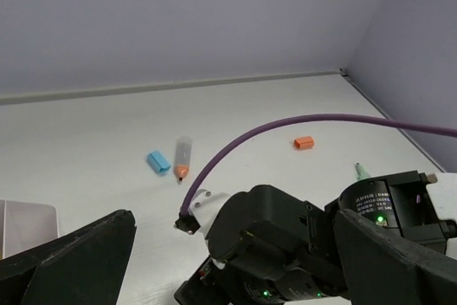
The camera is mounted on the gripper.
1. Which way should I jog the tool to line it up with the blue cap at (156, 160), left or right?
Left
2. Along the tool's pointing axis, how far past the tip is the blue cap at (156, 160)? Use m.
0.30 metres
